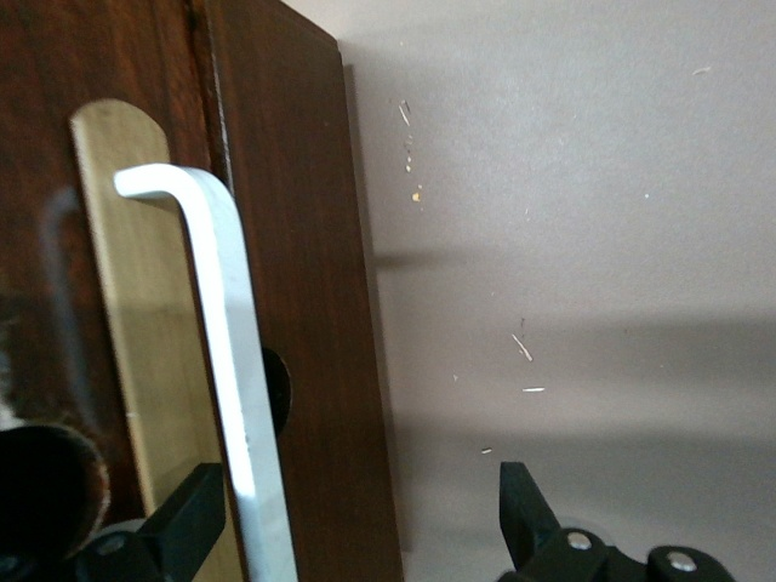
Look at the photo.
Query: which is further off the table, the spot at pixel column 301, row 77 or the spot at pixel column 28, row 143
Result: It's the spot at pixel column 28, row 143.
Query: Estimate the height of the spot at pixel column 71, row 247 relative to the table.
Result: Its height is 6.7 inches.
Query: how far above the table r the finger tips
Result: The tips are 4.4 inches up.
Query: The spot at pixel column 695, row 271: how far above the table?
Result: Its height is 0.0 inches.
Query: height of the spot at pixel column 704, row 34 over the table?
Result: It's 0.0 inches up.
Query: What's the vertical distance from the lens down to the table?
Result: The camera is at 9.7 inches.
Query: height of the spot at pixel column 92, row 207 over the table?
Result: Its height is 6.5 inches.
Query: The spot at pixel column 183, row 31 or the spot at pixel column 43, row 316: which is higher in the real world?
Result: The spot at pixel column 43, row 316 is higher.
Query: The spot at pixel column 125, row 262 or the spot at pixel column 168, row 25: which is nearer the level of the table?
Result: The spot at pixel column 168, row 25 is lower.
